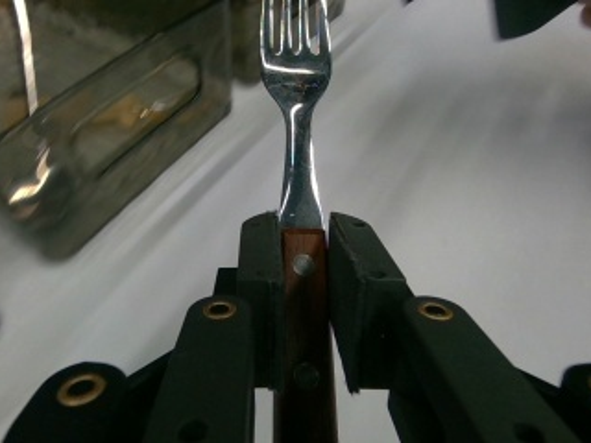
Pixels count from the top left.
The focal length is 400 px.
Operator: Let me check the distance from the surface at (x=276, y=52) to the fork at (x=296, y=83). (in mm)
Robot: 14
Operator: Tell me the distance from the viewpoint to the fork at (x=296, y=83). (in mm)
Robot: 119
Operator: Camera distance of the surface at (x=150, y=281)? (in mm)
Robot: 189
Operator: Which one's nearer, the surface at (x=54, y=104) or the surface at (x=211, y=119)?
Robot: surface at (x=54, y=104)
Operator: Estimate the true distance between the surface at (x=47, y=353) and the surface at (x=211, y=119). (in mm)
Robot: 156
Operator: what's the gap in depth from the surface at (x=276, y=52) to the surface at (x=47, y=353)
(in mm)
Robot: 40
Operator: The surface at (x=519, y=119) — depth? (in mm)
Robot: 285
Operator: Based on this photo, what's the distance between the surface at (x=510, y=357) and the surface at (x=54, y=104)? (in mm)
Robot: 218
